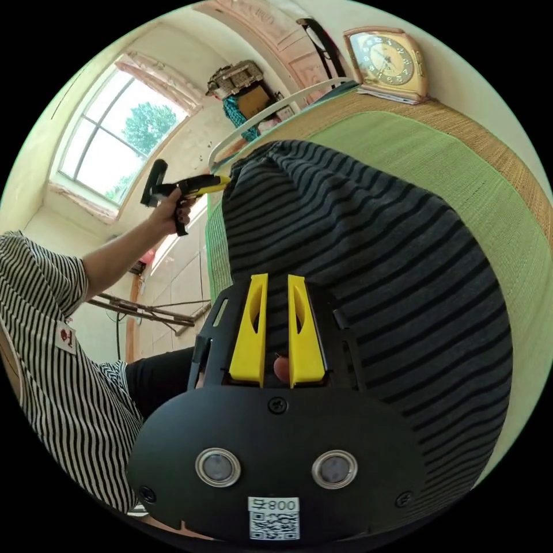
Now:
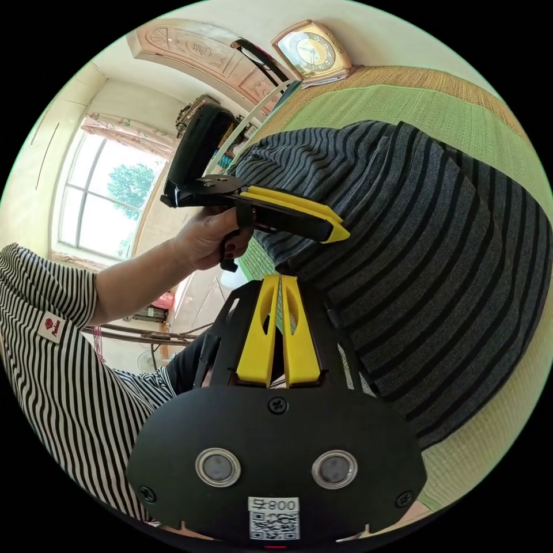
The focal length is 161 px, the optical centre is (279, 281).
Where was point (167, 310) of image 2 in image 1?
[144, 264]
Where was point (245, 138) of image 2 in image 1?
[277, 118]
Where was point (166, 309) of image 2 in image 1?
[144, 263]
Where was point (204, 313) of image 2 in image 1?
[179, 282]
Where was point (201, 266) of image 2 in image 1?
moved
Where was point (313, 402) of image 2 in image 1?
on the gripper
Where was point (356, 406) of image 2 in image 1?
on the gripper
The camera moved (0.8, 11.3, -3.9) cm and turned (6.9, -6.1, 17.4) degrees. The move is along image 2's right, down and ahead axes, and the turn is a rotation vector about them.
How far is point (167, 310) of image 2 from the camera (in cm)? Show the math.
In image 1: (144, 264)
Lens distortion: too large to triangulate
Estimated depth ≈ 229.6 cm
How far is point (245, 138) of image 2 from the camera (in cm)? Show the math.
In image 1: (277, 118)
Lens distortion: too large to triangulate
Estimated depth ≈ 114.7 cm
